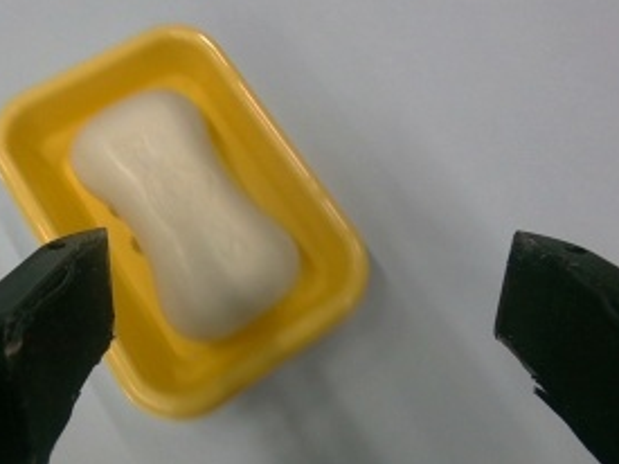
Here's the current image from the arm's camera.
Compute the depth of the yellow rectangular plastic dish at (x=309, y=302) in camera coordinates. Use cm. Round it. 17
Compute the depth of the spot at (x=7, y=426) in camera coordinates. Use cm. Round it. 6
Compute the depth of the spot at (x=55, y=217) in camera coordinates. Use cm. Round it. 16
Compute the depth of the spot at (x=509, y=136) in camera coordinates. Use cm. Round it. 24
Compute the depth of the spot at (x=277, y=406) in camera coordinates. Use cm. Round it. 19
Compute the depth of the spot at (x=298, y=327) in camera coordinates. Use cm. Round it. 16
